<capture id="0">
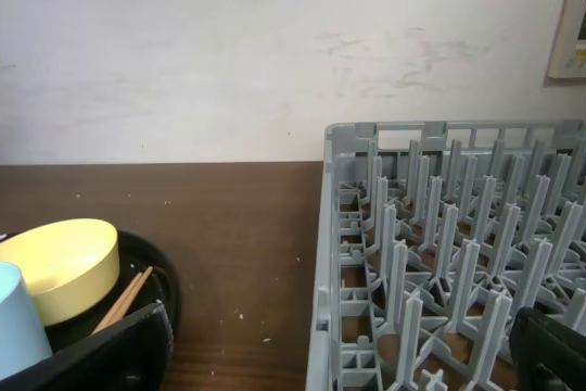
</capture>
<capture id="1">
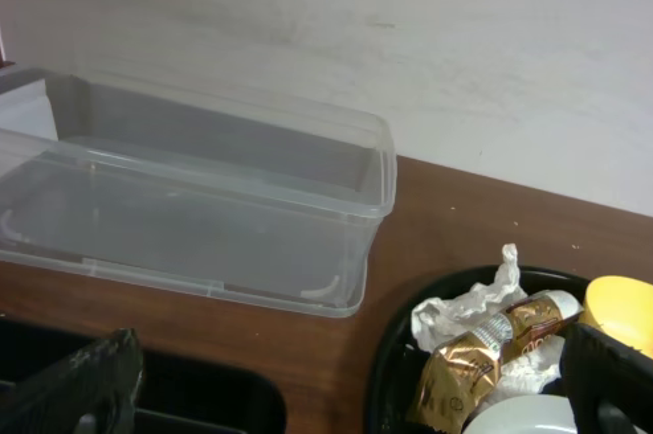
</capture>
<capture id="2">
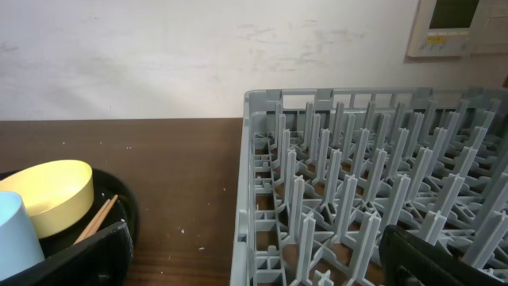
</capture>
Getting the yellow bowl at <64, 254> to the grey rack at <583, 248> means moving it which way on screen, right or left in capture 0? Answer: right
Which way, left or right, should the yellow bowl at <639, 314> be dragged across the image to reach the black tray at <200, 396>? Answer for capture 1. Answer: left
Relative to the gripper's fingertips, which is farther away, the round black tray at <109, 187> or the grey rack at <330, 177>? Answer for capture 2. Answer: round black tray
